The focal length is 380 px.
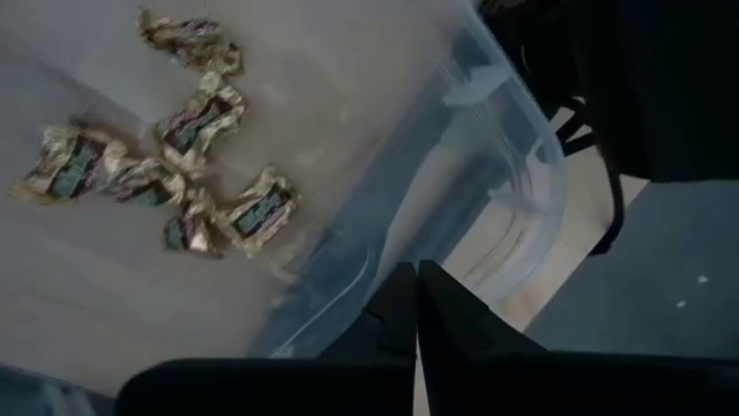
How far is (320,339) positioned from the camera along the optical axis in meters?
0.279

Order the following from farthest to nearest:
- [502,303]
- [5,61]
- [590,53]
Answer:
[502,303]
[5,61]
[590,53]

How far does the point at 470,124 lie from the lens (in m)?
0.241

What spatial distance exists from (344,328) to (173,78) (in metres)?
0.199

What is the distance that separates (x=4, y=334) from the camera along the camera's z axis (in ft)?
0.785

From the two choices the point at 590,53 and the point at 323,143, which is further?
the point at 323,143

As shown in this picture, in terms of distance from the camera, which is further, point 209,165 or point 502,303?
point 502,303

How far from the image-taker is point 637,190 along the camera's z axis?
0.916 ft

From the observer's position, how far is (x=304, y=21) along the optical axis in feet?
0.683

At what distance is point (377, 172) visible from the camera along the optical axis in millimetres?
245

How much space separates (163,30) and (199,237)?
0.383 feet

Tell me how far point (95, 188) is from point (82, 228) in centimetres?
3.1

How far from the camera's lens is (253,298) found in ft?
0.856

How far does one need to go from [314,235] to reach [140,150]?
0.377ft

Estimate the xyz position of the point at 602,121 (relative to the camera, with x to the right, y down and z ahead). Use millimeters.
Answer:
(81, -31, 131)

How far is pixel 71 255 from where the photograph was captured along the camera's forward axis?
23.0cm

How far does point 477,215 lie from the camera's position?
26.2 cm

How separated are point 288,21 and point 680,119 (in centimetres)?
18.6

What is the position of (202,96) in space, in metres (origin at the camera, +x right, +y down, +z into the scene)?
(-0.097, -0.065, 0.212)

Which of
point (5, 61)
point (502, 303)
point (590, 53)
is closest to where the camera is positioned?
point (590, 53)

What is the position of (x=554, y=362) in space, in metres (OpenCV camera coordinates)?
(0.017, 0.014, 0.035)
